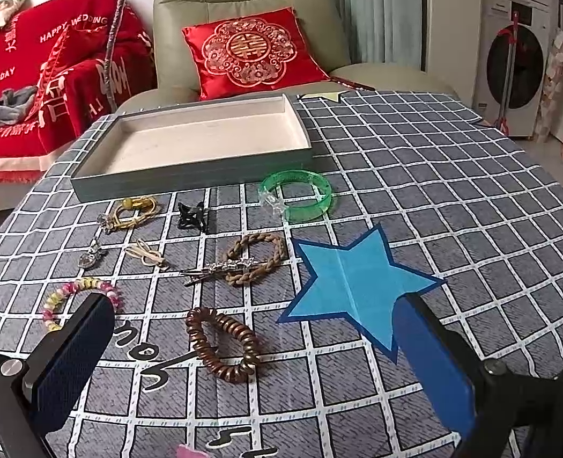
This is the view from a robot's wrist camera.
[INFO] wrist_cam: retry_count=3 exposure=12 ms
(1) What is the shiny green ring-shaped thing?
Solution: It looks like a green bangle or bracelet.
(2) Along the viewing direction, how far away is the spot near <192, 216>?
Solution: about 0.311 meters
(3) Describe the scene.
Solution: A table with a dark checked cloth holds an empty shallow tray, several bracelets and small trinkets, and a flat star shape. Behind it are a sofa with a decorated cushion, a draped red cloth and a front-loading washing machine. Gripper jaws show at the bottom corners.
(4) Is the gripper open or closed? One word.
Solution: Open
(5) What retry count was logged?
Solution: 3 retries
